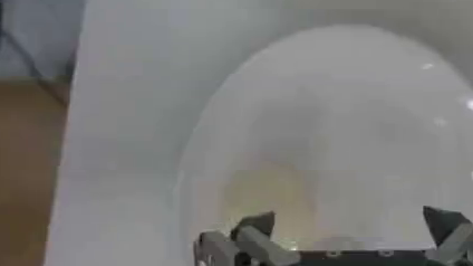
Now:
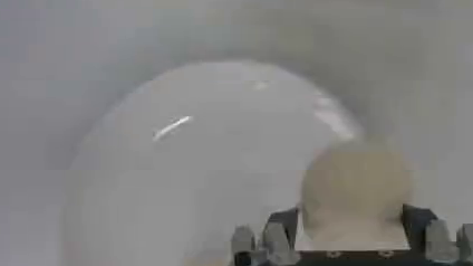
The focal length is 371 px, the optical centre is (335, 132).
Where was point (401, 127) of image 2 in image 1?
out of view
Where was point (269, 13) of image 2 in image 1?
out of view
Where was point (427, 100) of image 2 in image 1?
out of view
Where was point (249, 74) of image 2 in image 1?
[362, 41]
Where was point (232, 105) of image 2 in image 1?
[346, 77]
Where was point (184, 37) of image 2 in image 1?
[292, 3]
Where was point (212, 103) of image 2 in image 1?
[325, 75]
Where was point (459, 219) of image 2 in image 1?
out of view
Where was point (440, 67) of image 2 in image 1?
out of view
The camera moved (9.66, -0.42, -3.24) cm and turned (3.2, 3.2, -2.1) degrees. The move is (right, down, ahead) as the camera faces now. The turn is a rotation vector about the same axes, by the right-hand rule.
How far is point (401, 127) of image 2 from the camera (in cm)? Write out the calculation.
Match in image 1: out of view, so can't triangulate
Depth by eye ≈ 44.6 cm
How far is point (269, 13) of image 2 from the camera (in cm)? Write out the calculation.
Match in image 1: out of view, so can't triangulate
Depth by eye ≈ 39.1 cm
